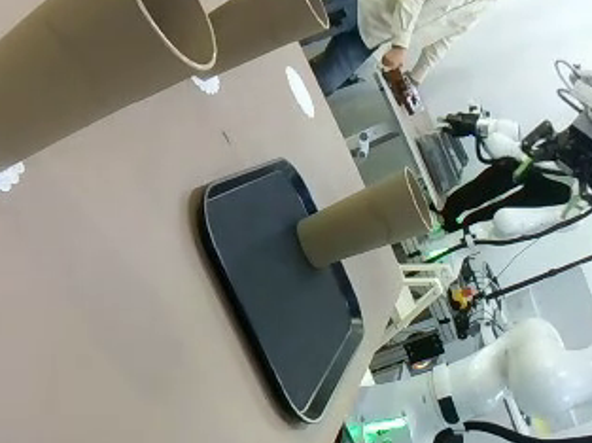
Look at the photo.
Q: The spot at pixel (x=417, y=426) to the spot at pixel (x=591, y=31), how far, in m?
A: 2.781 m.
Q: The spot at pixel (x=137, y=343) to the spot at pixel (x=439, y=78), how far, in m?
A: 3.173 m.
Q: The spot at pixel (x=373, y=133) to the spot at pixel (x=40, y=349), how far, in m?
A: 2.496 m.
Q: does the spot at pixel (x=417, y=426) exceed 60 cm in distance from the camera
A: Yep.
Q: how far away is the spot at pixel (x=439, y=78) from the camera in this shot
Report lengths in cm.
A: 342.5 cm.
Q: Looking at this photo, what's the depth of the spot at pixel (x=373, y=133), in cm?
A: 279.9 cm.
